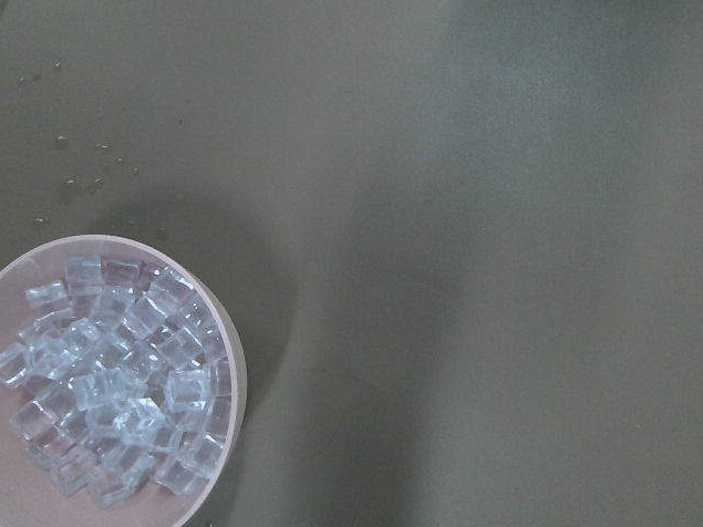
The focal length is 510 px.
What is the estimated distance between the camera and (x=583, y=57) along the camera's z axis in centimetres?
38.3

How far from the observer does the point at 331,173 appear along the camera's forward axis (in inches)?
15.92

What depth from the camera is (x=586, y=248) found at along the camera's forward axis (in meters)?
0.37

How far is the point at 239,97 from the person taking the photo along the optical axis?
42.3 centimetres

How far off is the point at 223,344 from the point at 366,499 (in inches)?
6.20

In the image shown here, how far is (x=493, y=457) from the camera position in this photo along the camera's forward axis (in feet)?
1.20

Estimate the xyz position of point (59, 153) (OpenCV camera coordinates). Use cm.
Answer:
(-25.4, -9.6, 44.4)

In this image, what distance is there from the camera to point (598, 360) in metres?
0.36

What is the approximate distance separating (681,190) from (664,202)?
0.045ft

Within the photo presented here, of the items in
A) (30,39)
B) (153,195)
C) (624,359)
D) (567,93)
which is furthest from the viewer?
(30,39)

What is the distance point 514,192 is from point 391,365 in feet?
0.52

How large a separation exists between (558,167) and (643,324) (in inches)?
4.99

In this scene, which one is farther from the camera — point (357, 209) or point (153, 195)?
point (153, 195)

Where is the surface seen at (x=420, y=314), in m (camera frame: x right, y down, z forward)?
(0.051, 0.039, 0.383)

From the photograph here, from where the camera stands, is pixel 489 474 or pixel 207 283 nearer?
pixel 489 474

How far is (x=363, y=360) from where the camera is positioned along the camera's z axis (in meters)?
0.39

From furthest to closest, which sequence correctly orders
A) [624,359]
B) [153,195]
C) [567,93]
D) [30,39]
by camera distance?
1. [30,39]
2. [153,195]
3. [567,93]
4. [624,359]

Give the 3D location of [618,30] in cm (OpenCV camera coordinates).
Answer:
(20.0, -17.5, 38.1)

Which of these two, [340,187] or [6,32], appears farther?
[6,32]

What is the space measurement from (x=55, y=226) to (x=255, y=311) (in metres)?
0.19

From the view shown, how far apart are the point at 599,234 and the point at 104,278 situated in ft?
1.16

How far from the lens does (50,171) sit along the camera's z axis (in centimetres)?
44.4

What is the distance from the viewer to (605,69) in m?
0.38
